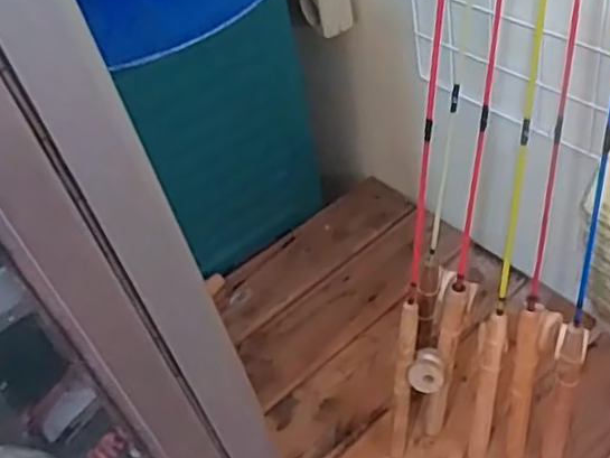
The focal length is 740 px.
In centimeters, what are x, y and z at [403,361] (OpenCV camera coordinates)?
(8.8, 11.6, 65.7)

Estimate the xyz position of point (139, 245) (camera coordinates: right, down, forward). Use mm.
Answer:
(-69, 6, 333)

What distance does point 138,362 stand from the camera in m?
0.361

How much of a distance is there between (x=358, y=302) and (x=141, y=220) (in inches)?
21.69

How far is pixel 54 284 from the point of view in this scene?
0.318 m

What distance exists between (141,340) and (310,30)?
554 mm

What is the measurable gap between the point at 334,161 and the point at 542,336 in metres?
0.419

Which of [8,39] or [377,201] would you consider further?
[377,201]

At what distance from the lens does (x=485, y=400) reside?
2.154 feet

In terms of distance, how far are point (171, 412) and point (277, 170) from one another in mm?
544

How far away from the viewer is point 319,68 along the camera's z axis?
0.866 meters

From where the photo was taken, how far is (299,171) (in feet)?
3.060

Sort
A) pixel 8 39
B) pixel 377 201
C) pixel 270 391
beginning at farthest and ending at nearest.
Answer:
1. pixel 377 201
2. pixel 270 391
3. pixel 8 39

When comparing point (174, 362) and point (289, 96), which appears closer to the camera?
point (174, 362)

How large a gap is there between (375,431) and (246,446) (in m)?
0.323

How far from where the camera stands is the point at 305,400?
787 millimetres

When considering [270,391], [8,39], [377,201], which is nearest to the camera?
[8,39]

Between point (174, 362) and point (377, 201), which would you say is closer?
point (174, 362)

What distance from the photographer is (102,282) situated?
0.329m

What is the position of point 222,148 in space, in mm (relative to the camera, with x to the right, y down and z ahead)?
(-89, -90, 833)

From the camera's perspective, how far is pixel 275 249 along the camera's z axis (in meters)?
0.950

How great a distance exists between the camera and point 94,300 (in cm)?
33.2

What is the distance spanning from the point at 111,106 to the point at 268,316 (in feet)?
1.968
